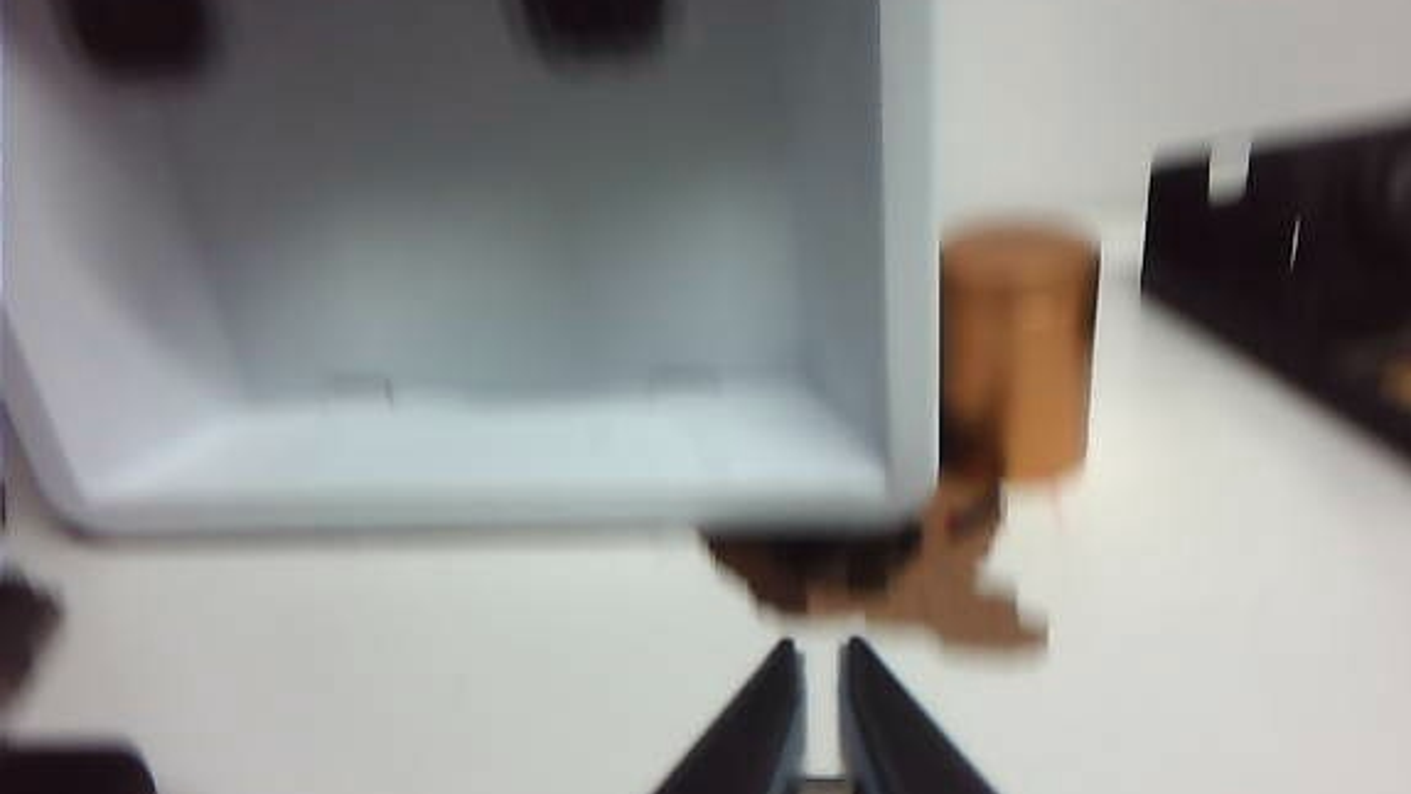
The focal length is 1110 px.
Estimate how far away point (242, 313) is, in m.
0.32
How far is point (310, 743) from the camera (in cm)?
24.5
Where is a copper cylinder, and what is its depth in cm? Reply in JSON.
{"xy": [1018, 281], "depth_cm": 28.7}
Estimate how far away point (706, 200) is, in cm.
30.0
